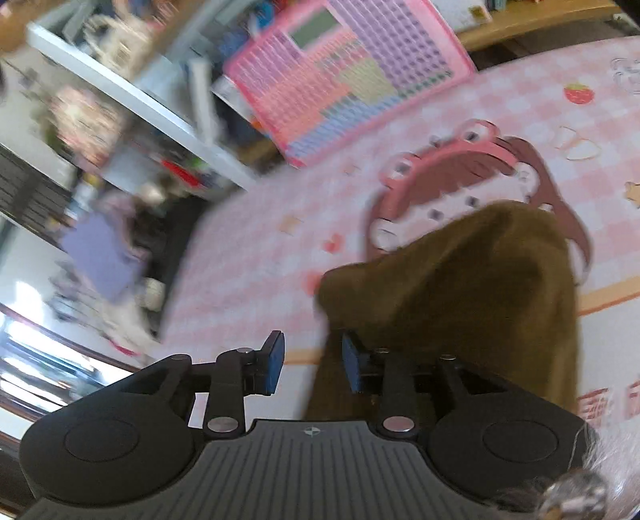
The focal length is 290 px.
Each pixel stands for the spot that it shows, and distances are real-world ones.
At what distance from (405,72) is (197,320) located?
1.622 feet

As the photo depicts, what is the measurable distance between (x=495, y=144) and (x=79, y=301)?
9.235 ft

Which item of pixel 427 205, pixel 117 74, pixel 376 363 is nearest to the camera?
pixel 376 363

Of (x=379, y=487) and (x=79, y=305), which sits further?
(x=79, y=305)

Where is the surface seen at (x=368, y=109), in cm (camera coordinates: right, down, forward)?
(8.1, -21.5, 36.2)

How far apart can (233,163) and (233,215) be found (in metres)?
0.10

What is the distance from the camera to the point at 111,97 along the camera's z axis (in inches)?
16.57

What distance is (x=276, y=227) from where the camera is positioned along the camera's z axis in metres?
0.43

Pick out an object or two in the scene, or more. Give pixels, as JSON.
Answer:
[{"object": "garment", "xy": [459, 288]}]

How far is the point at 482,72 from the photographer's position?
0.913 feet

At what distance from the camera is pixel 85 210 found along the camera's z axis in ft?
2.81

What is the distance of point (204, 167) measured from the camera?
63.5 centimetres

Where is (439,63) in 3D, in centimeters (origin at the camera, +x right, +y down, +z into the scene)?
(16.5, -25.8, 28.8)

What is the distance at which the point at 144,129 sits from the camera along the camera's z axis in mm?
772

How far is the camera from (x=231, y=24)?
362 millimetres

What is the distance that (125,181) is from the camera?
2.476 ft

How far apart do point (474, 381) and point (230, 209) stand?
23.14 inches

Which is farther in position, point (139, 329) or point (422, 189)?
point (139, 329)
